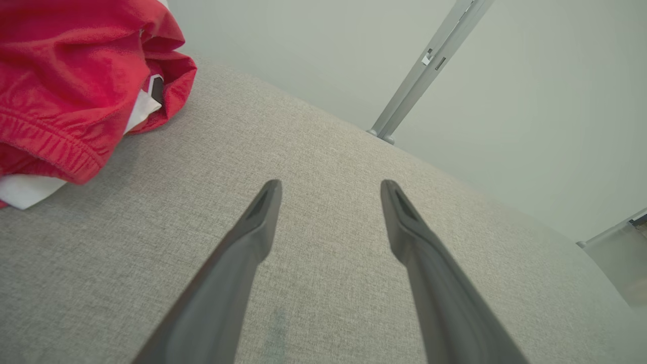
<question>Estimate depth: the elastic hem at [52, 143].</question>
<answer>11.9 cm</answer>
<question>For the spot at pixel [534, 273] and the spot at pixel [206, 253], how much farther from the camera is the first?</question>
<answer>16.2 cm</answer>
<question>I'd like the distance from the camera to the spot at pixel [314, 254].</question>
<answer>20.7 cm</answer>
<question>Work out how far the spot at pixel [305, 44] is from the camera's viewpoint.</question>
<answer>63.2 cm</answer>
<question>How far does the camera sit from the spot at pixel [413, 240]?</question>
<answer>7.7 cm</answer>
